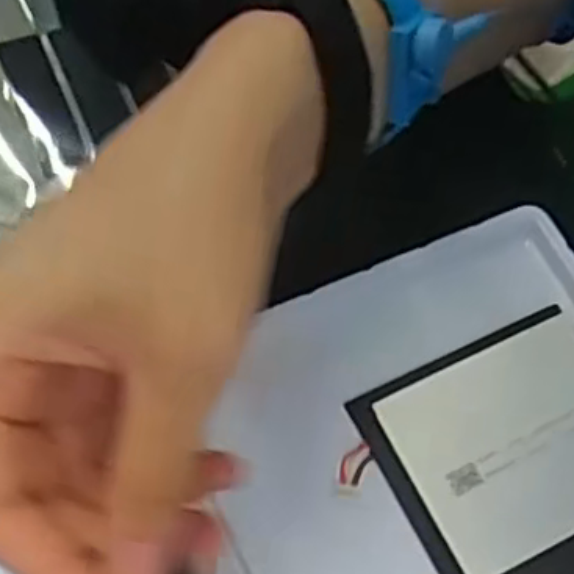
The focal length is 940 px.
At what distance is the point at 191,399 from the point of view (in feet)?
0.728

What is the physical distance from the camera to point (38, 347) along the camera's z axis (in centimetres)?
22.7

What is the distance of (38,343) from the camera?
0.742 ft

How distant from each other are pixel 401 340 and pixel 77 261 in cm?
15.6

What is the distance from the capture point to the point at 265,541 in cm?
32.6

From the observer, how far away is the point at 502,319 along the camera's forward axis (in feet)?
1.161

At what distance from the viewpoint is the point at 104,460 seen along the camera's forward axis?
0.890ft

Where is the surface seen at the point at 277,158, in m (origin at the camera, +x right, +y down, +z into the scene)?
(-0.002, -0.033, 0.252)

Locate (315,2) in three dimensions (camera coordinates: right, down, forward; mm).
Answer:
(8, -78, 268)

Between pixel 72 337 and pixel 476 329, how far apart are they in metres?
0.175

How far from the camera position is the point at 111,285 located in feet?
0.734

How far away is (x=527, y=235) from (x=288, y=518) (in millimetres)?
141

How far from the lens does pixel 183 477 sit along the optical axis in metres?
0.228

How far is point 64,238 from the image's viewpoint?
8.87 inches

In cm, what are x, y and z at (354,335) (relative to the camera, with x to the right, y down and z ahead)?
(2.5, 1.8, 34.6)

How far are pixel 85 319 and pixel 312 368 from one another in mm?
129
